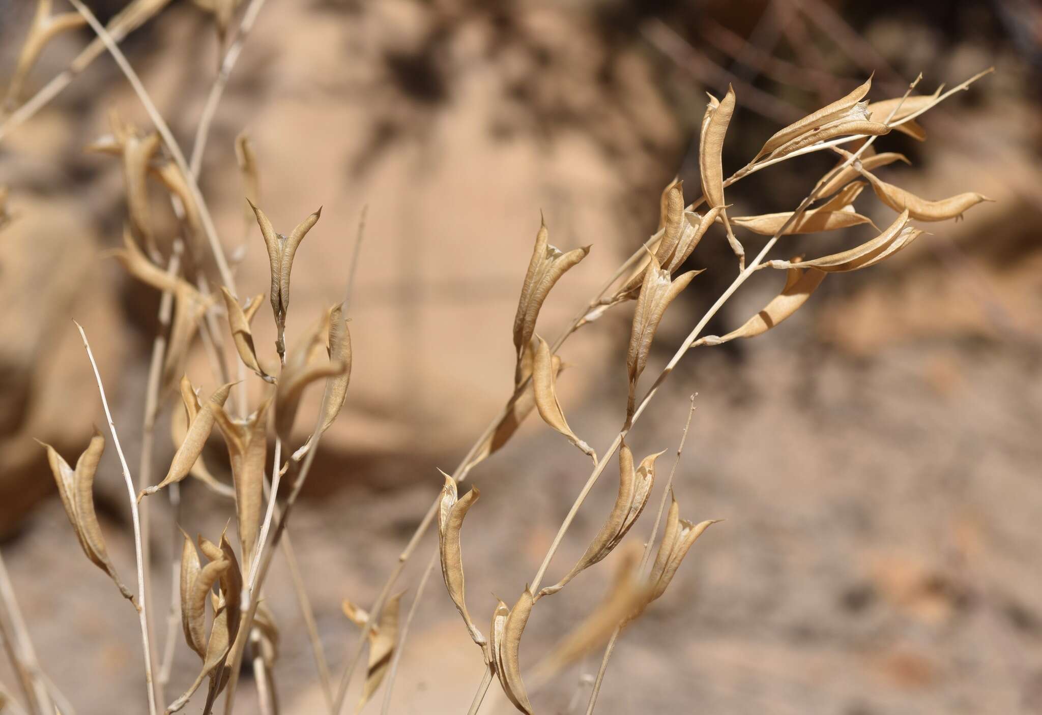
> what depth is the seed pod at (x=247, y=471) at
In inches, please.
5.3in.
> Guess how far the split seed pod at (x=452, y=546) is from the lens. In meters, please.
0.149m.
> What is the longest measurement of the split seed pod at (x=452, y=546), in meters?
0.025m.
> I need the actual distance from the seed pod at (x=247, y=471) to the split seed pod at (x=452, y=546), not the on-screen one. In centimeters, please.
3.3cm.
